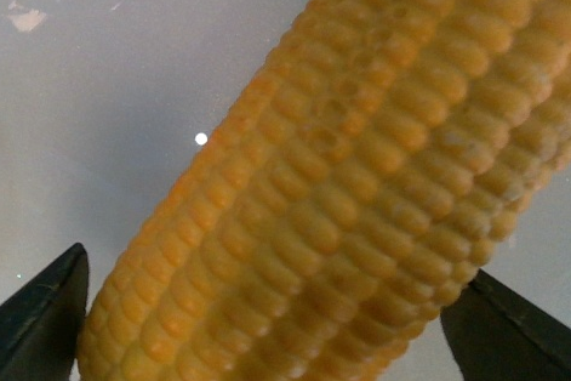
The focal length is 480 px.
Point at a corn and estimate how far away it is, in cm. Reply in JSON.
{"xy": [428, 92], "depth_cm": 6.3}
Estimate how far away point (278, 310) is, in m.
0.067
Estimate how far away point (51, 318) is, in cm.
8.0
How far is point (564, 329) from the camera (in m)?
0.072
